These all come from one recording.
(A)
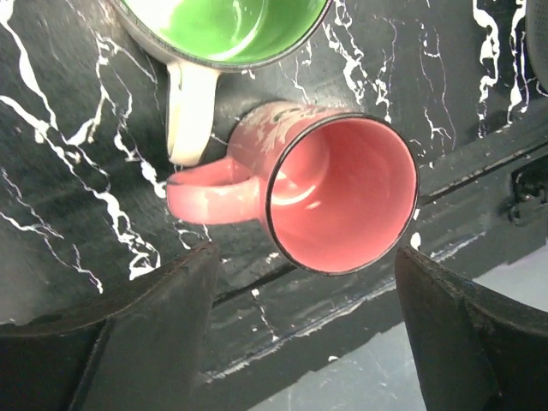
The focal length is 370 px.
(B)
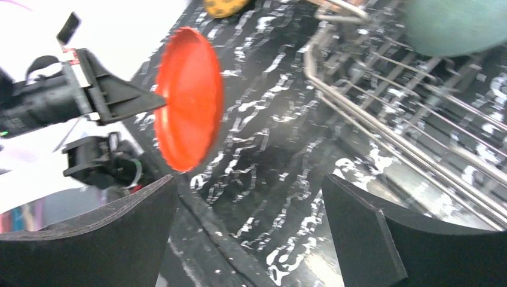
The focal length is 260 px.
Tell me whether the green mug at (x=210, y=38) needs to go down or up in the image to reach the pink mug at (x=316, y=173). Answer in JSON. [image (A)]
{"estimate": "down"}
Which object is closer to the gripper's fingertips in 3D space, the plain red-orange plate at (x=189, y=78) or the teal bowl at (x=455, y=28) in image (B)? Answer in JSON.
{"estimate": "plain red-orange plate"}
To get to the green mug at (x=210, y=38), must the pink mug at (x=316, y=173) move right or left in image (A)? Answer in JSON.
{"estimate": "left"}
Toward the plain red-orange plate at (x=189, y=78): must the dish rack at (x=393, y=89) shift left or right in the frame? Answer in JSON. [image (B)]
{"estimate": "left"}
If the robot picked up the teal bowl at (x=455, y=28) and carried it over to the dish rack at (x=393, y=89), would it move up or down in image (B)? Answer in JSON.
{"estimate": "down"}
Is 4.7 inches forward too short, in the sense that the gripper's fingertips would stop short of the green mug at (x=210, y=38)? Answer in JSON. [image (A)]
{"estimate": true}
